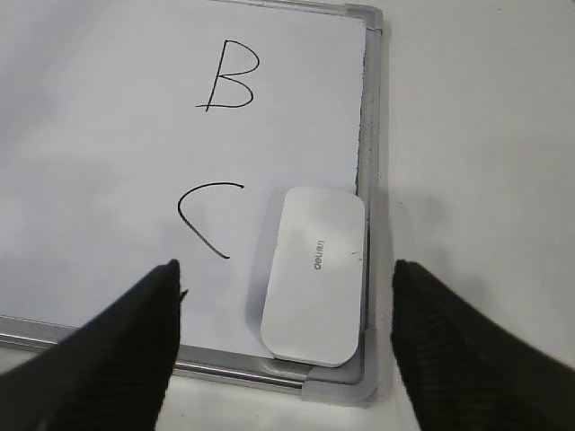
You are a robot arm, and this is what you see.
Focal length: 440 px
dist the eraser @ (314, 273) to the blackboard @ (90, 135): 24.6cm
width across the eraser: 6.0cm
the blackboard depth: 39.6cm
